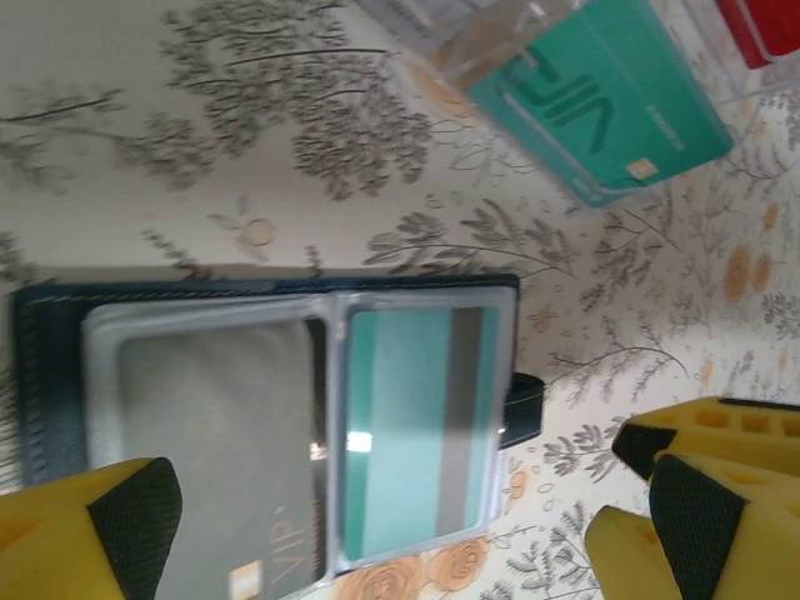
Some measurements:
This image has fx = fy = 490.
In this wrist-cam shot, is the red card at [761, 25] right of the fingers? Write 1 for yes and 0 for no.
1
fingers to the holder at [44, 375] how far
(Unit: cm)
Looks like 8.6 cm.
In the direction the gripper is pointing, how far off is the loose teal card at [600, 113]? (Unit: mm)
99 mm more.
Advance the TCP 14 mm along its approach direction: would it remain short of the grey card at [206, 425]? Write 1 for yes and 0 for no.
1
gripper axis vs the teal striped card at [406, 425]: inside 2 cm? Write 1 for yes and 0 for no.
0
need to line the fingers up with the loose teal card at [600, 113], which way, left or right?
I'd say right.
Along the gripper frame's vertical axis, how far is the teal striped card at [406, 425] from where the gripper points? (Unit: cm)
You'd move 3.6 cm down.
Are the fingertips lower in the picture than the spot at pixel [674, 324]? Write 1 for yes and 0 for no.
1.
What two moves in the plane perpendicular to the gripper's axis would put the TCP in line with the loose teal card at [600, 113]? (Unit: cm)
Move 6.2 cm right and 5.8 cm up.
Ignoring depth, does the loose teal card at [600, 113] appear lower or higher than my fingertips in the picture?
The loose teal card at [600, 113] is higher in the picture.
